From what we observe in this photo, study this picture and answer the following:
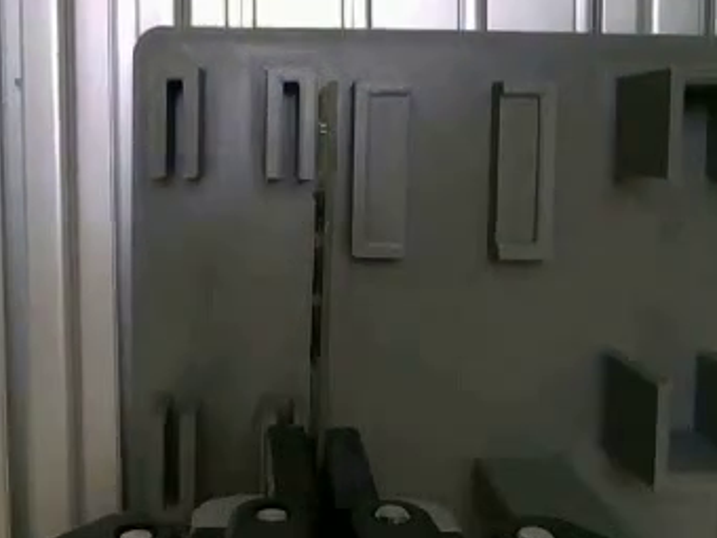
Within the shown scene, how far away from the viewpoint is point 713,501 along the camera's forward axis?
1.017ft

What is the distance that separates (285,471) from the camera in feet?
0.438

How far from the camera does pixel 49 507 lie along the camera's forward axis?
289mm

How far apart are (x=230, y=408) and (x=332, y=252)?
63 millimetres

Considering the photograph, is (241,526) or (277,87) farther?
(277,87)

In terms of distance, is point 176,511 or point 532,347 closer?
point 176,511

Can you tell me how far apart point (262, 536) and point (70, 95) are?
0.685 feet

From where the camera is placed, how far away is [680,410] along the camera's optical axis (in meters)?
0.303

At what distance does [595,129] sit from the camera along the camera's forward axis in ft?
0.938

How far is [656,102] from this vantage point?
257 mm

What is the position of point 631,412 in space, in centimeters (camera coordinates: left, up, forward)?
(-8.5, -4.4, 27.9)

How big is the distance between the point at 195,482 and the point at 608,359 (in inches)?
5.65

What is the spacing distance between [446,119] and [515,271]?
2.21 inches

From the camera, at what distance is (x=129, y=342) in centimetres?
28.5

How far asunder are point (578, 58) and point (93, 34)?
164 mm

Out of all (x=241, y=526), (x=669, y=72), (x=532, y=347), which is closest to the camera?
(x=241, y=526)

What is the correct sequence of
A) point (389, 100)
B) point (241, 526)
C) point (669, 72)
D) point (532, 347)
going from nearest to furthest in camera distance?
point (241, 526), point (669, 72), point (389, 100), point (532, 347)

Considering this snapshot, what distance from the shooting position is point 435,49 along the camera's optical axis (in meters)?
0.276

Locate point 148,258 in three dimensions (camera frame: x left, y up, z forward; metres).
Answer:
(0.071, 0.003, 0.274)

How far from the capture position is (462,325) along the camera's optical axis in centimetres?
28.9

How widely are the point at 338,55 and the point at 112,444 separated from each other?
155mm

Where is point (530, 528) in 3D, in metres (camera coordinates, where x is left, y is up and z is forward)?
(-0.021, -0.032, 0.111)
